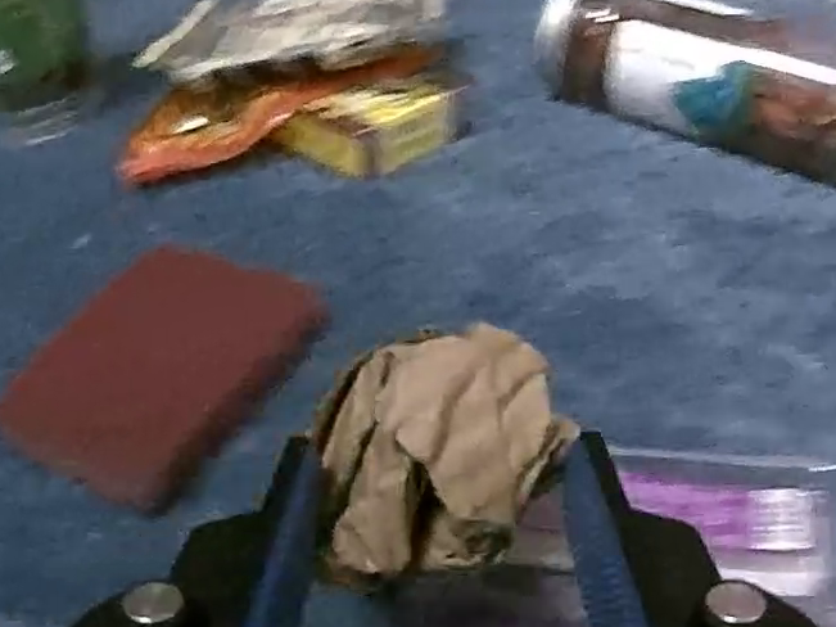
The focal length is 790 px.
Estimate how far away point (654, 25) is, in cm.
30.3
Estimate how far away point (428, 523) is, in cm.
11.8
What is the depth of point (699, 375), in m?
0.205
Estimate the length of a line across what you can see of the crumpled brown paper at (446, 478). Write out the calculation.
Physical size ~ 3.9 cm
Endpoints: (426, 333), (460, 570)
Size in pixels = sqrt((460 - 426)**2 + (570 - 333)**2) = 239 px
